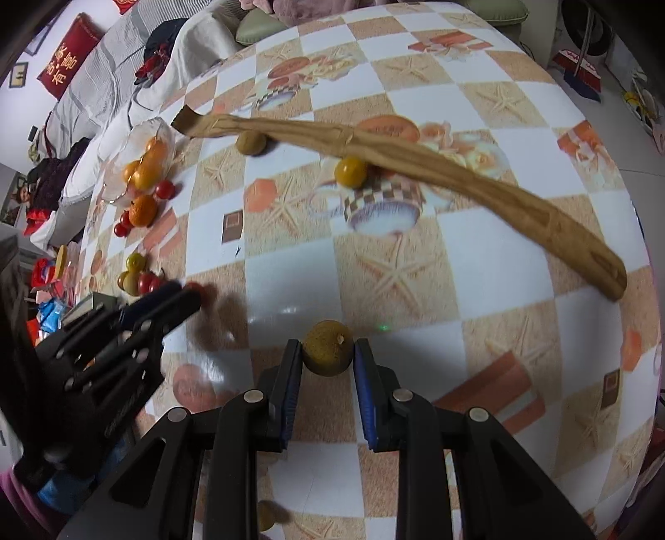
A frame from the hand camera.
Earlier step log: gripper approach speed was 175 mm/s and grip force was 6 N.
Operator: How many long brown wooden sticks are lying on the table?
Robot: One
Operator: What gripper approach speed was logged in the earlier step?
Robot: 175 mm/s
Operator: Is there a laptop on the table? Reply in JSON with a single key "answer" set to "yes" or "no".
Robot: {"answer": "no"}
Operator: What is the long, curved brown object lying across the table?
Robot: A wooden stick
Operator: Check whether the distance from the camera to the brown longan located at (326, 348) is below 6.2 cm.
Robot: Nope.
